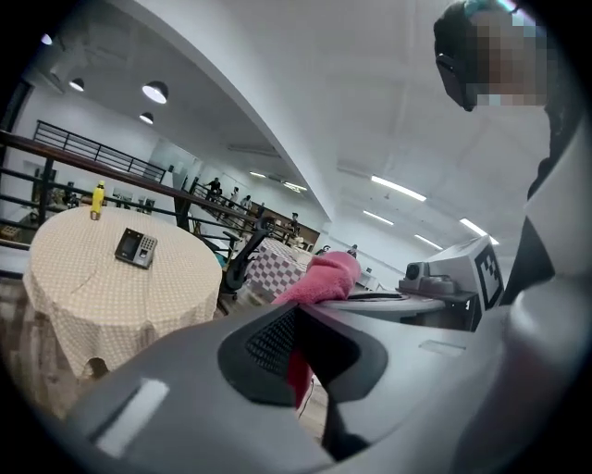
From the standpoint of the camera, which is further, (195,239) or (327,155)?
(327,155)

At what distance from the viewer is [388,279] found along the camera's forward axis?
20.161ft

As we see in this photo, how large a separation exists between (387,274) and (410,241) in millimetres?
2093

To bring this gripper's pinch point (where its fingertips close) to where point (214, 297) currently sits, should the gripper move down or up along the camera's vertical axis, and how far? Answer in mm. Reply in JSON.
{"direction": "down", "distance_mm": 276}

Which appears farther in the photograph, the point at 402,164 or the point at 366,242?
the point at 366,242

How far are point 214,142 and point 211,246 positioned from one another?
7772 mm

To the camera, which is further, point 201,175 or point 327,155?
point 201,175

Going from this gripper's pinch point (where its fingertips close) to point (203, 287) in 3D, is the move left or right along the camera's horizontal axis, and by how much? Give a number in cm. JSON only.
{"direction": "left", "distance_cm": 47.2}

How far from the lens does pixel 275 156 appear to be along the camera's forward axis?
19.317 feet

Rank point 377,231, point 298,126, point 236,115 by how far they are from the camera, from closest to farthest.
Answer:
point 298,126
point 236,115
point 377,231

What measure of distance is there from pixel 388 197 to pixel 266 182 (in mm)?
6630

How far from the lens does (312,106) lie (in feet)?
7.388

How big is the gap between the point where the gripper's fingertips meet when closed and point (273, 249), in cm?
200.8

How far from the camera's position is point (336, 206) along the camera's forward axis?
7390 millimetres

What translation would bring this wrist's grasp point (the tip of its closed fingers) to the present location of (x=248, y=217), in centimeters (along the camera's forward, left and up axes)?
(216.4, 82.9, 34.3)

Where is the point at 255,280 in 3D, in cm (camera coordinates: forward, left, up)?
(197.1, 61.2, -68.1)

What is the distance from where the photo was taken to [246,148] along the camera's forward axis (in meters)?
6.264

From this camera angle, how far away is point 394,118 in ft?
6.849

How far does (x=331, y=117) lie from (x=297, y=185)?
175.07 inches

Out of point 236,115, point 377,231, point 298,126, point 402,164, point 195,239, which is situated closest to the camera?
point 195,239

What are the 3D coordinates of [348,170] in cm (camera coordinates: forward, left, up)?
(468.6, -187.3, 232.4)

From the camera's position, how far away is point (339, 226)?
724.3cm

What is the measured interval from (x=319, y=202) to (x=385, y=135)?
2791mm

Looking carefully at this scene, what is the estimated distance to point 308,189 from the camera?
12.833 ft

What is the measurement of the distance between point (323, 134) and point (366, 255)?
588.9 cm

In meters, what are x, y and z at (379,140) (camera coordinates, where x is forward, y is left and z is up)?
(2.883, -2.125, 2.420)

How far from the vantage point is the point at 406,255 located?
598.8cm
